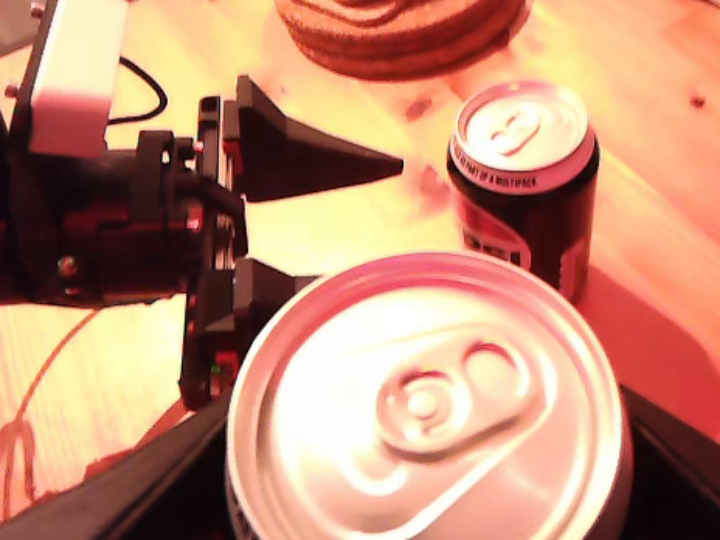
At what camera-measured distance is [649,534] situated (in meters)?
0.109

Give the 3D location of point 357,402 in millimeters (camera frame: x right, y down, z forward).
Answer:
(0, 19, 101)

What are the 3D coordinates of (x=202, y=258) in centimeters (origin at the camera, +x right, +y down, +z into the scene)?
(-6.1, -0.5, 28.0)

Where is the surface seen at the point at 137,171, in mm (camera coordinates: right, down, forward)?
(-87, -39, 285)

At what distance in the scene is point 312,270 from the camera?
1.336ft

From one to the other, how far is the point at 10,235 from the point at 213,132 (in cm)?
10.0

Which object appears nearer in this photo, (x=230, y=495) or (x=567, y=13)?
(x=230, y=495)

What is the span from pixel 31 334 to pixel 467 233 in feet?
0.867

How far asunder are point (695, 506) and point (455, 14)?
1.433 feet

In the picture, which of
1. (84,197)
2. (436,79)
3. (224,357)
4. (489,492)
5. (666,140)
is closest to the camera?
(489,492)

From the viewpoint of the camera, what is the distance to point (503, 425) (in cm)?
9.6

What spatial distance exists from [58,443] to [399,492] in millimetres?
331

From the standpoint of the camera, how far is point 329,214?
0.431 m

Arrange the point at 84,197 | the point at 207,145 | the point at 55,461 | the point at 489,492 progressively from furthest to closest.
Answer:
the point at 55,461 > the point at 207,145 > the point at 84,197 > the point at 489,492

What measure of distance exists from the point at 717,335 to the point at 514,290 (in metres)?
0.272

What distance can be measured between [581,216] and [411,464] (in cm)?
22.8

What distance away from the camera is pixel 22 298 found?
28.9 cm

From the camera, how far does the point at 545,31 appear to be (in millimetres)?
497

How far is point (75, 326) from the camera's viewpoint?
41.9cm

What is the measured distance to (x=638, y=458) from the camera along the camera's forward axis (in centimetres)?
11.1

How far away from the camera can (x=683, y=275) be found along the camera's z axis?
14.11 inches

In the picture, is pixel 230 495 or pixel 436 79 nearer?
pixel 230 495
